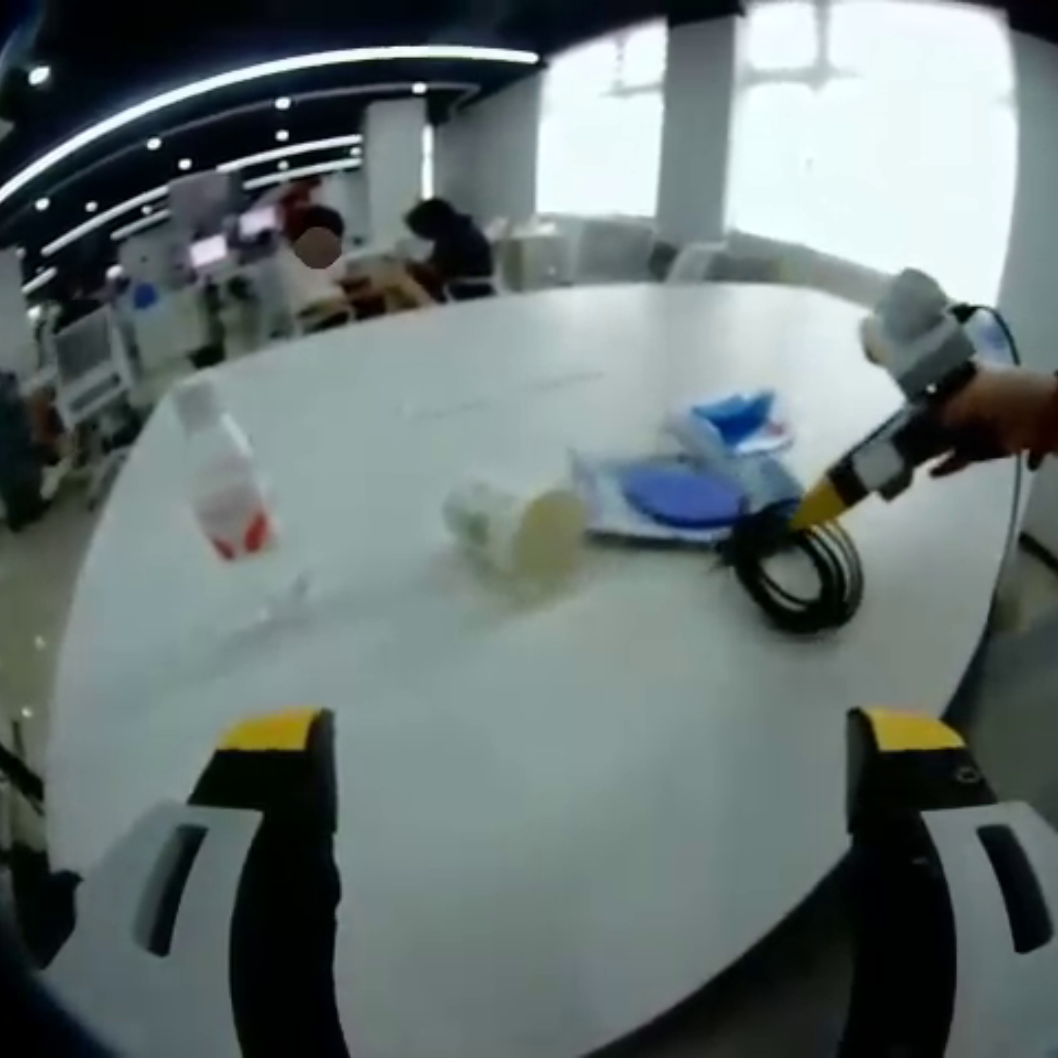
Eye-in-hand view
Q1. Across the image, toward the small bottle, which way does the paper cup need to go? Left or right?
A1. left

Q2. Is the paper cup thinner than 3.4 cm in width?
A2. No.

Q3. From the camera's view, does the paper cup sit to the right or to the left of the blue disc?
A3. left

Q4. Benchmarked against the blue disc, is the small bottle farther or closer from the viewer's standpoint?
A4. closer

